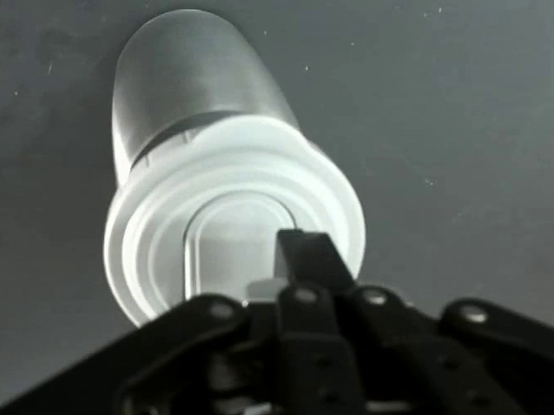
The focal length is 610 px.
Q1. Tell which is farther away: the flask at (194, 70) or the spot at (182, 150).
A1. The flask at (194, 70)

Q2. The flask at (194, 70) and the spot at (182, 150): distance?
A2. 89 mm

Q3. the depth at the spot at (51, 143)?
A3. 405 mm

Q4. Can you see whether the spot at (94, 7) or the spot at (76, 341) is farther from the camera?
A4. The spot at (76, 341)

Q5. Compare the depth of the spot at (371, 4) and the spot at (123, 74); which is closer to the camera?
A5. The spot at (123, 74)

